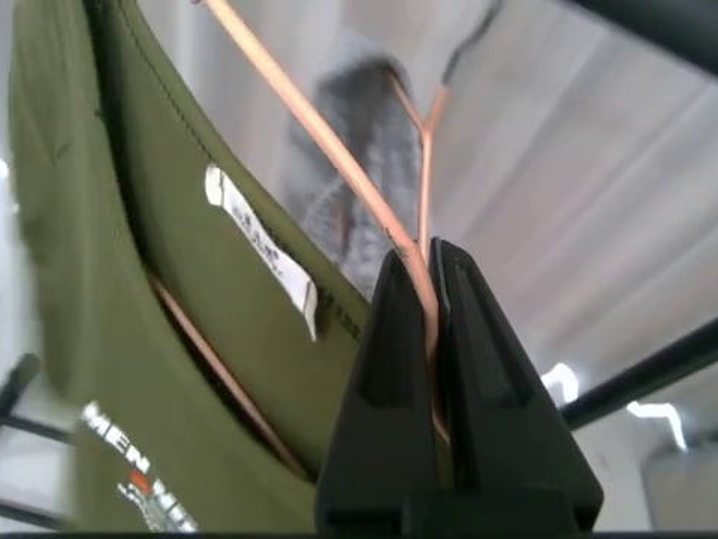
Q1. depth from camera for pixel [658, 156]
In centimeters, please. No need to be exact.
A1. approximately 80cm

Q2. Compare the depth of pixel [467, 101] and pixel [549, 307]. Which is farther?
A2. pixel [549, 307]

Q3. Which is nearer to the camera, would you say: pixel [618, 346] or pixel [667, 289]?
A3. pixel [667, 289]

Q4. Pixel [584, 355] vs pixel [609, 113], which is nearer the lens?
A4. pixel [609, 113]

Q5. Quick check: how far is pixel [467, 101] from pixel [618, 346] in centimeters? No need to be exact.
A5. approximately 82cm

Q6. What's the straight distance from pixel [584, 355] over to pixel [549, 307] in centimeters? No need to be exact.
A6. approximately 23cm

